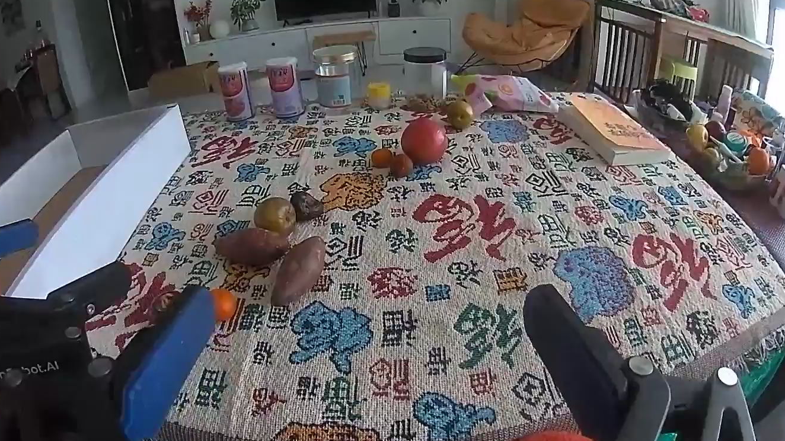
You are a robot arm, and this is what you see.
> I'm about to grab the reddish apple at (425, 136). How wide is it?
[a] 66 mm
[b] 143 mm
a
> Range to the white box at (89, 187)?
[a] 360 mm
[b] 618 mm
a
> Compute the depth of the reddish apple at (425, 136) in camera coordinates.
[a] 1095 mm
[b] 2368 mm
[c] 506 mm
c
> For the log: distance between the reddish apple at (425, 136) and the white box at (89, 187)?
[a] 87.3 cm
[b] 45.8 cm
b
